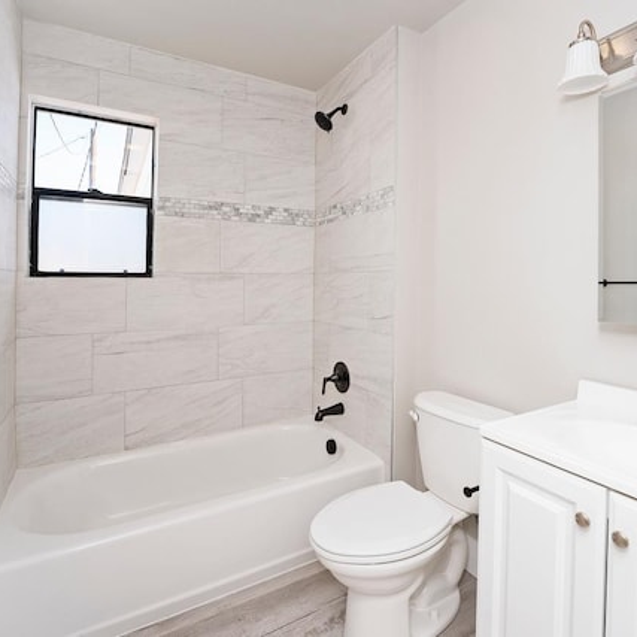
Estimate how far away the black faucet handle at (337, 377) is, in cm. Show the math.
Endpoints: (341, 361), (341, 394)
Actual size ≈ 19.0 cm
Size in pixels = 394 − 361 = 33 px
Focal length ≈ 410 px
Distance from the camera = focal length × actual size ÷ size in pixels = 410 × 19.0 ÷ 33 = 236.1 cm
